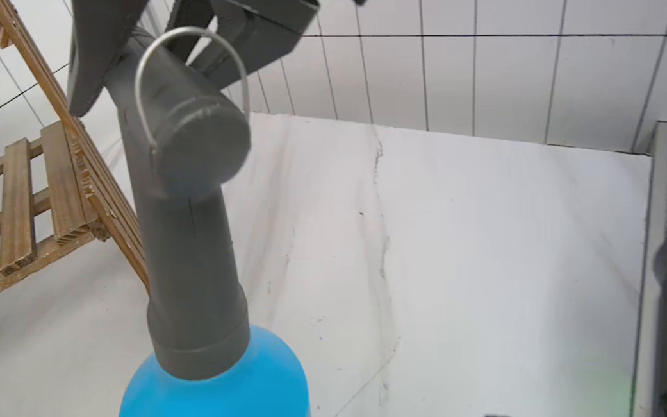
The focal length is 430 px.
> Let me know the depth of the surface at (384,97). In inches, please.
24.1 inches
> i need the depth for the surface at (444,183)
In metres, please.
0.455 metres
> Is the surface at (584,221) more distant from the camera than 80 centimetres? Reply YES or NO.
NO
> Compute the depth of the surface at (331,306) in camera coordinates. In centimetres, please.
37.4 centimetres
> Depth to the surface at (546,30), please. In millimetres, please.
479 millimetres
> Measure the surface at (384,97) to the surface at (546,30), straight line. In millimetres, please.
197 millimetres
